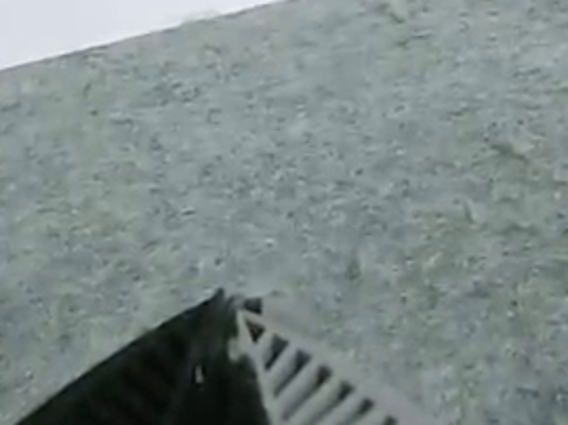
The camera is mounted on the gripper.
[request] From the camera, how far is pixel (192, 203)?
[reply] 34.1cm
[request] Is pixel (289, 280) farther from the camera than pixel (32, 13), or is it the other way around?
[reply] pixel (32, 13)
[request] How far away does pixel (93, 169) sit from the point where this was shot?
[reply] 37.0cm
